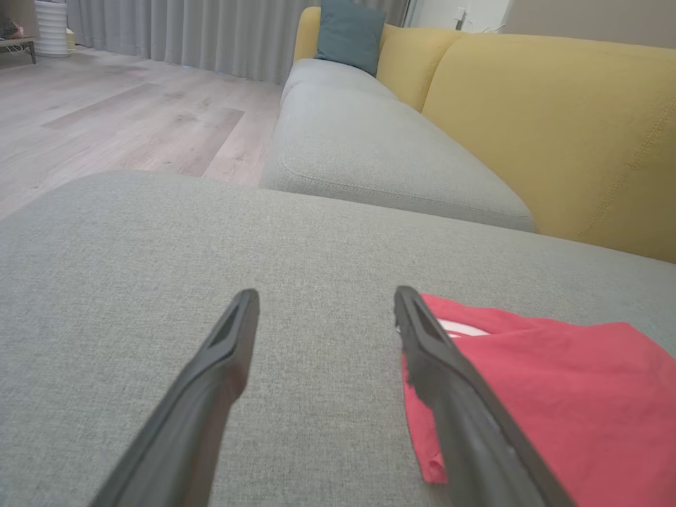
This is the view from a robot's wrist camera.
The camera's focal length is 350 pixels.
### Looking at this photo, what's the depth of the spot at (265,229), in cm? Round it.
About 34 cm.

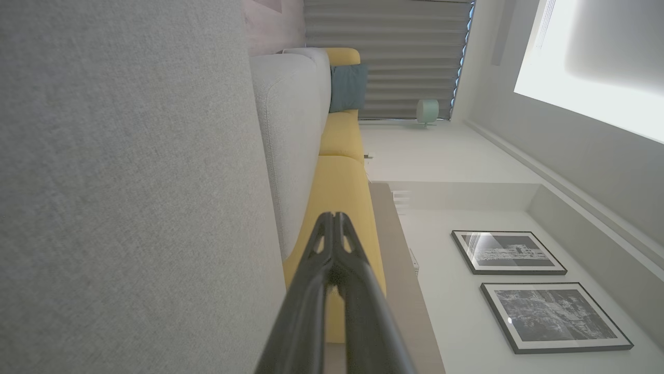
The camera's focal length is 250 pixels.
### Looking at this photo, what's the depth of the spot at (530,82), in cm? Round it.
About 243 cm.

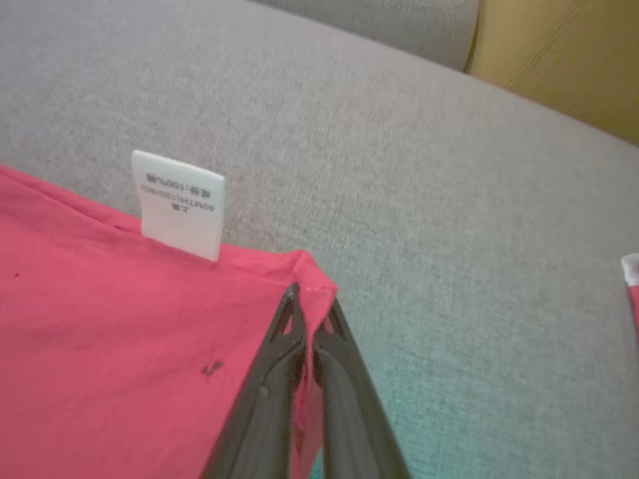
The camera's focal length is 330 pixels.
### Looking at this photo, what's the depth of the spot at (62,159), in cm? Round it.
About 14 cm.

